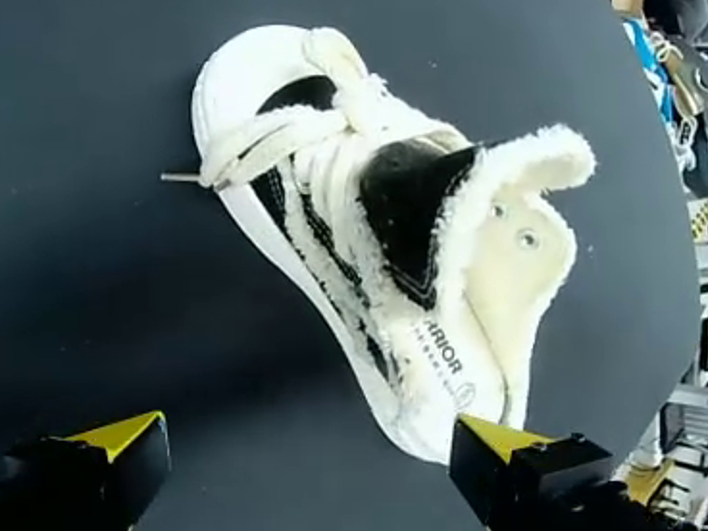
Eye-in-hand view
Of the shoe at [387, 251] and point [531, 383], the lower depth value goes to the shoe at [387, 251].
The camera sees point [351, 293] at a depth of 15.4 centimetres.
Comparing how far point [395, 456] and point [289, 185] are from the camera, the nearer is point [289, 185].
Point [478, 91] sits 27.5 centimetres from the camera.
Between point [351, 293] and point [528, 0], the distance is 38.1 centimetres.
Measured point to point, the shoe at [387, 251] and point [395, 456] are 16.1 centimetres apart.
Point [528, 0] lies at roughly 32.8 centimetres from the camera.
